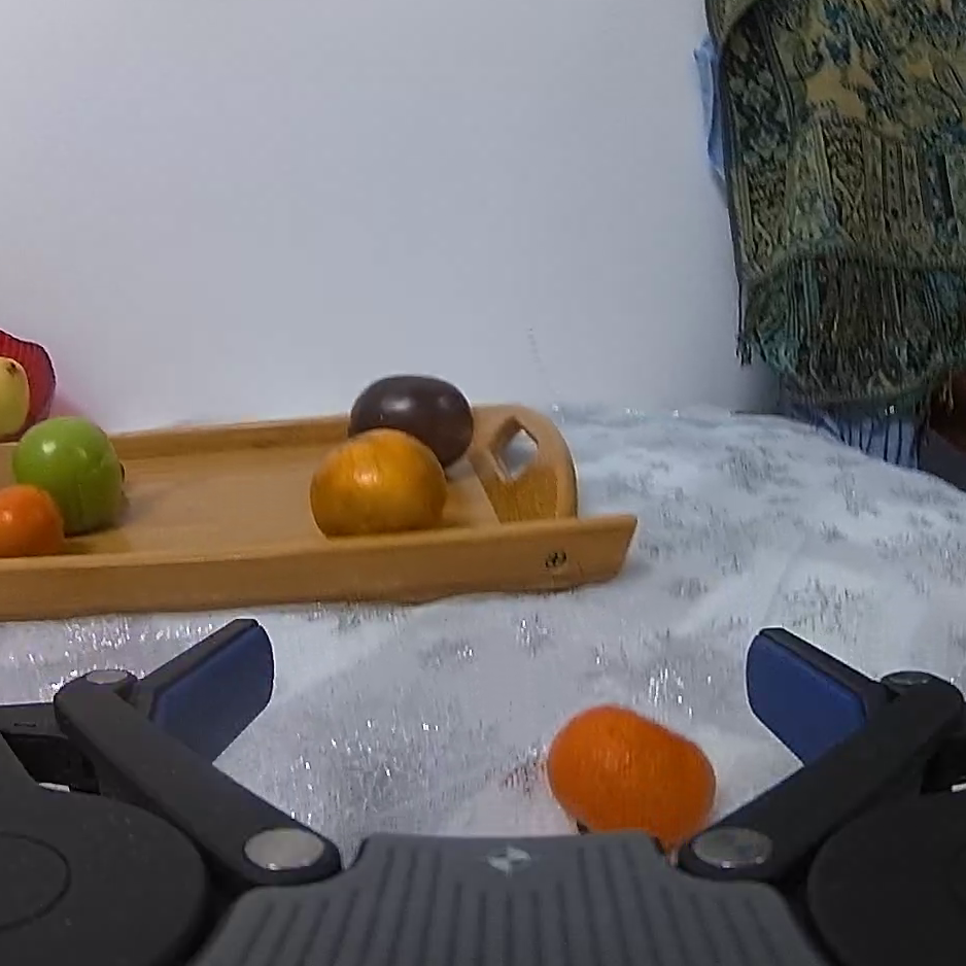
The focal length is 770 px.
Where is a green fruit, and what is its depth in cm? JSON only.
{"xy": [66, 458], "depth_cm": 31.9}
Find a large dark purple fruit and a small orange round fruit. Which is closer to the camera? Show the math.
Large dark purple fruit: pixel (426, 407), depth ≈ 38.3 cm
Small orange round fruit: pixel (20, 523), depth ≈ 26.6 cm
Comparison: 26.6 < 38.3
Closer to the camera: small orange round fruit
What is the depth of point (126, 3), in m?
0.629
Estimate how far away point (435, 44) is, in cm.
70.3
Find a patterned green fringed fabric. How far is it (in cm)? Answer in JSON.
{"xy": [912, 91], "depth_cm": 69.9}
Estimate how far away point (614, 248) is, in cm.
78.3
